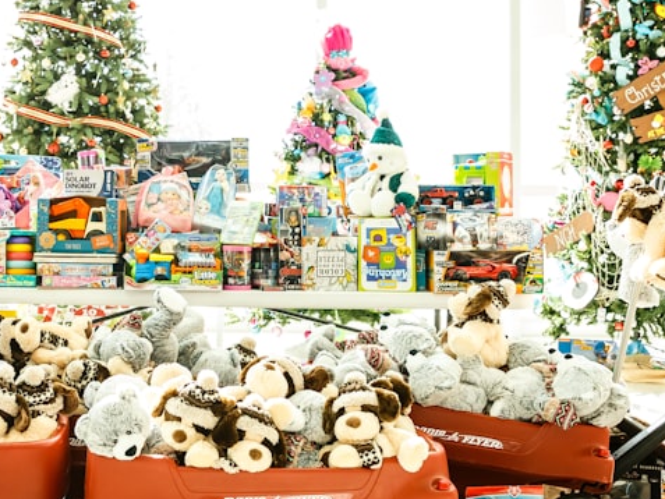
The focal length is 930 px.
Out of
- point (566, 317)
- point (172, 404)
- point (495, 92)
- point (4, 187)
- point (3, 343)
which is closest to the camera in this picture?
point (172, 404)

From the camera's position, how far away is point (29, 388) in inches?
86.5

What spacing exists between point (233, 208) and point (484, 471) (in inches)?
47.7

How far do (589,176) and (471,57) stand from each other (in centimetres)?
208

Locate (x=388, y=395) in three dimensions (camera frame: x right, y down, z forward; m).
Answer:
(0.12, 0.32, 2.07)

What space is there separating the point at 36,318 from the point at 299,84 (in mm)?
4970

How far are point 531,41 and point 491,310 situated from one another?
513cm

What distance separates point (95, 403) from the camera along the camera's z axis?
2.00m

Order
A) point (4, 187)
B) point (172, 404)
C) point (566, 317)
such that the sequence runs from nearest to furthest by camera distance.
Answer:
1. point (172, 404)
2. point (4, 187)
3. point (566, 317)

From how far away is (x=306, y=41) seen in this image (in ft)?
23.5

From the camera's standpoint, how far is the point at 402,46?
7.38 meters

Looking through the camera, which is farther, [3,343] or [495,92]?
[495,92]

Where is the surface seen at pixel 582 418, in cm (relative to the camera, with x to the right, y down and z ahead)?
(60, 41, 235)

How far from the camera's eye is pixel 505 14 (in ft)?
23.1

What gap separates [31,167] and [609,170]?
3.62m

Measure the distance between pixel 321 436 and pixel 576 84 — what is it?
425 cm

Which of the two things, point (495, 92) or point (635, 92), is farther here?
point (495, 92)

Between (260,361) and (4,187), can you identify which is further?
(4,187)

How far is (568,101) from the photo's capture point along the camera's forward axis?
19.2 ft

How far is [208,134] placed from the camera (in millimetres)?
7359

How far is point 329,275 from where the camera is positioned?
3.09 m

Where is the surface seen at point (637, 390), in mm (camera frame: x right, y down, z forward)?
(1511, 700, 4860)

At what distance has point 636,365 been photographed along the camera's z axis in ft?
17.7
